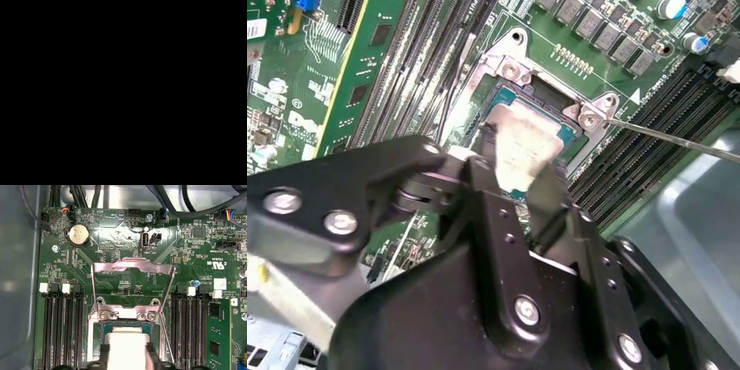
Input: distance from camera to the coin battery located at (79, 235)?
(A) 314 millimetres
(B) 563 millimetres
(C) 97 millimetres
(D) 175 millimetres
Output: D
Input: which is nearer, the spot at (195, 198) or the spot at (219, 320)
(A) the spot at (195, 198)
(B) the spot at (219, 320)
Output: B
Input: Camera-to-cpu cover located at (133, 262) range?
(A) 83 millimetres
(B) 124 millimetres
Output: B
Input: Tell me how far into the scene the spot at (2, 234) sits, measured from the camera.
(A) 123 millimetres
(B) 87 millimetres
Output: A
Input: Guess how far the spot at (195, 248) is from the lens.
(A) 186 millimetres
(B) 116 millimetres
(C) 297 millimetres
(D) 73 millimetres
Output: A
